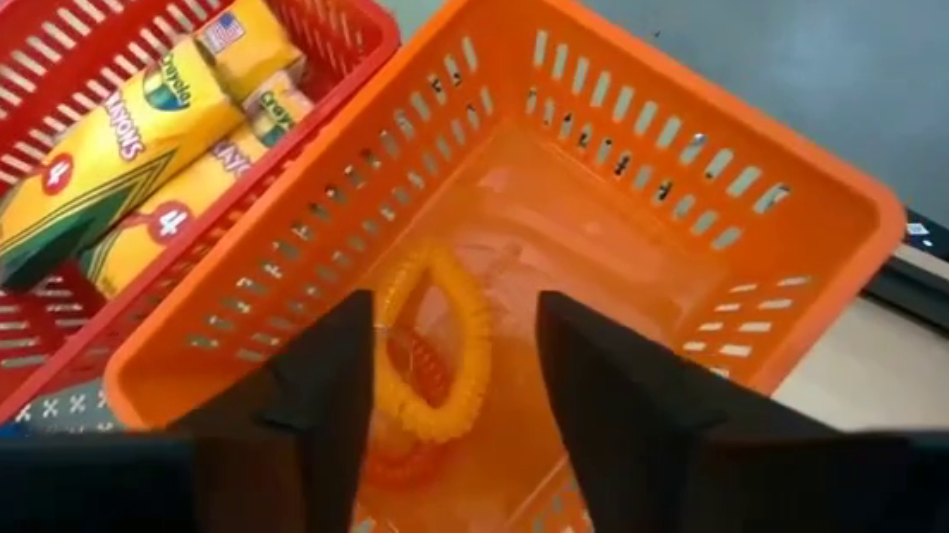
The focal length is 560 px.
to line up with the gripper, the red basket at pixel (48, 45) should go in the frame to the right.
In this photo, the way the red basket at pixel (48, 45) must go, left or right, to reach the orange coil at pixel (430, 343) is right.
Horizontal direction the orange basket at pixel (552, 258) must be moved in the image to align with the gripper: left.
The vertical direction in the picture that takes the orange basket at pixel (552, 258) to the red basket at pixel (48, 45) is up.
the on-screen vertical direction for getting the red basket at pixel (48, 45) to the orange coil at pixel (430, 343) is down
